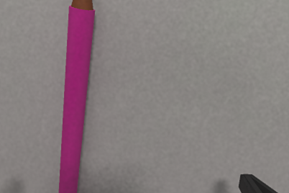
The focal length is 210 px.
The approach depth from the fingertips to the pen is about 14 mm.
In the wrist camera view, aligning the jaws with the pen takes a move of 17 mm left and 33 mm up.
